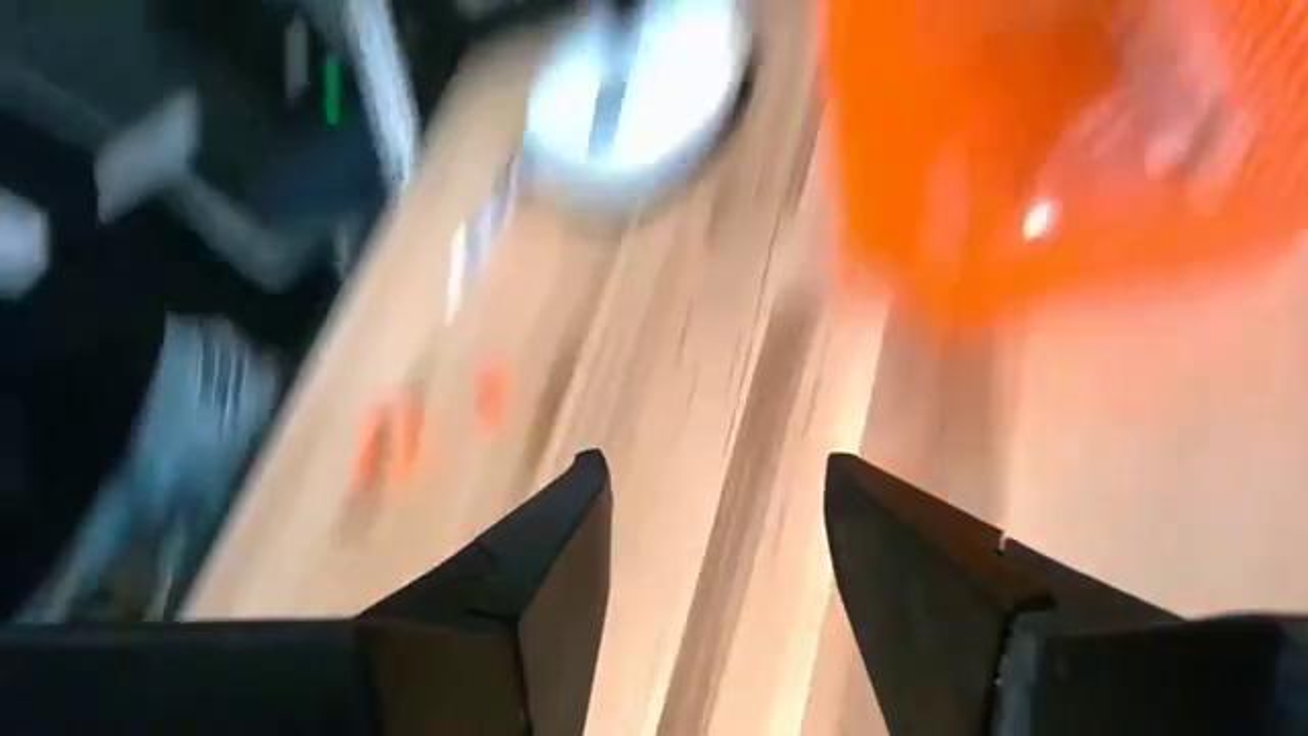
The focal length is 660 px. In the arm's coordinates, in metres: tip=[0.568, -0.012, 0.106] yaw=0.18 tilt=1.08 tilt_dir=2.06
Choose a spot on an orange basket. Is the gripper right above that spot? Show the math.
Orange basket: at (1014, 211)
Spot straight below the gripper: (890, 626)
Gap right in the image ≈ 0.067 m
Gap up in the image ≈ 0.119 m
Image right, in the arm's axes = (cos(yaw), sin(yaw)) = (cos(0.18), sin(0.18)) = (0.984, 0.179)
Image up, in the arm's axes = (-sin(yaw), cos(yaw)) = (-0.179, 0.984)
Move = gap right * image right + gap up * image up = 0.067 * (0.984, 0.179) + 0.119 * (-0.179, 0.984) = (0.045, 0.129) m
New position = tip + move = (0.568, -0.012) + (0.045, 0.129) = (0.613, 0.117) m
Length of the move = sqrt(0.045^2 + 0.129^2) = 0.137 m
Lined up (within 0.02 m)? 0.137 >= 0.02, so no
